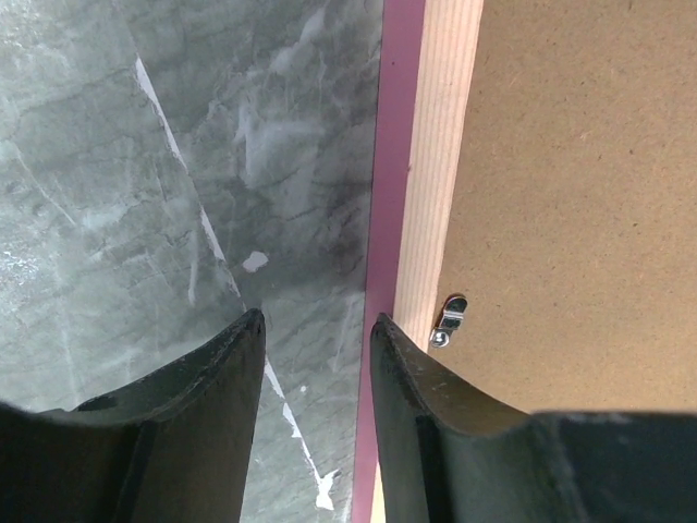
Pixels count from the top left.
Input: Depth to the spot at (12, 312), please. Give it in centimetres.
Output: 11.9 centimetres
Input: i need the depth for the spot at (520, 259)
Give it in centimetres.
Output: 16.7 centimetres
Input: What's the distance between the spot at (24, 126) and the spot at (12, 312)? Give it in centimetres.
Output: 5.0 centimetres
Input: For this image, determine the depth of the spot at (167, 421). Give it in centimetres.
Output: 6.3 centimetres
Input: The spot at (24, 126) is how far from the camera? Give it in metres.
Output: 0.100 metres
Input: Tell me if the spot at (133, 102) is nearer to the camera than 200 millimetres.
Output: yes
